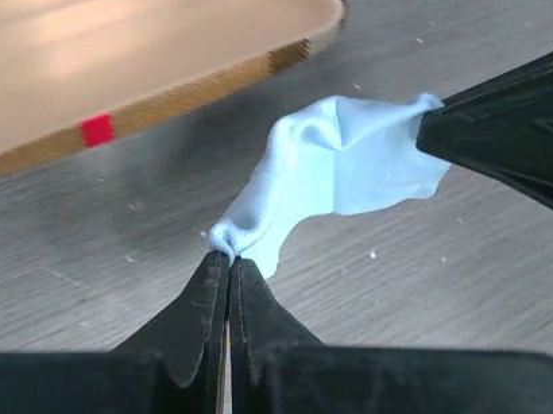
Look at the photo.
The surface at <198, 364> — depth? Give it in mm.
72 mm
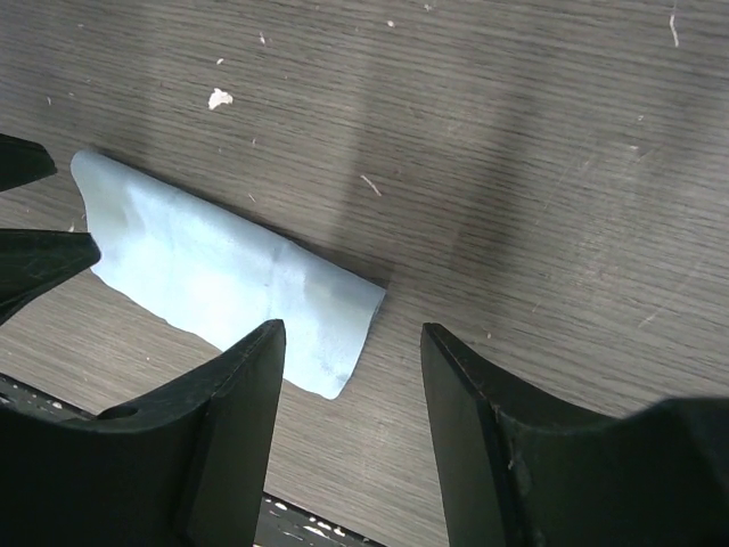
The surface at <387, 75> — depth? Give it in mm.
144 mm
